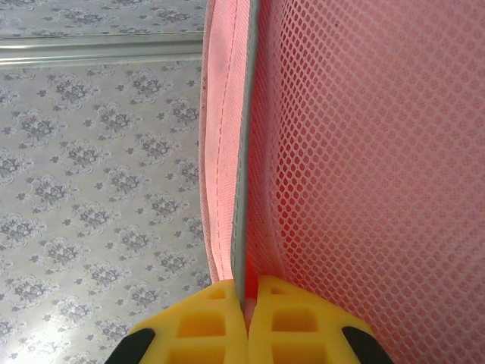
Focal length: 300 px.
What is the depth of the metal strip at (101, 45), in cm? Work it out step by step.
Real span: about 3.8 cm
Opposite edges: (101, 36), (101, 59)
Span in the image = 59 - 36 = 23 px
Distance = focal length * real span / span in the image = 300 * 3.8 / 23 = 49.6 cm
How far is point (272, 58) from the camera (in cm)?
9.7
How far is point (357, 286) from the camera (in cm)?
8.7
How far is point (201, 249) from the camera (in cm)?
60.2
